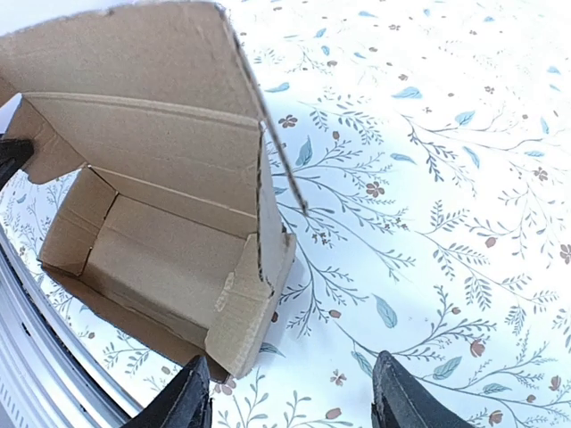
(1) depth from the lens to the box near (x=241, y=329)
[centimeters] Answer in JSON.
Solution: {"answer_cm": 15.7}
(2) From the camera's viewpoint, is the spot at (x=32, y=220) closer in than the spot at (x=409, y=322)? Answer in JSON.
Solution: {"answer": false}
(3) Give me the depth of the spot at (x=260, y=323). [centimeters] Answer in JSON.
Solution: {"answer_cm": 15.3}
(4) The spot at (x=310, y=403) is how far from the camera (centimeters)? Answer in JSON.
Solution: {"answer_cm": 17.7}
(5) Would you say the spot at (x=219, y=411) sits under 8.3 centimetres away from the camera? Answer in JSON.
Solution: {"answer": false}
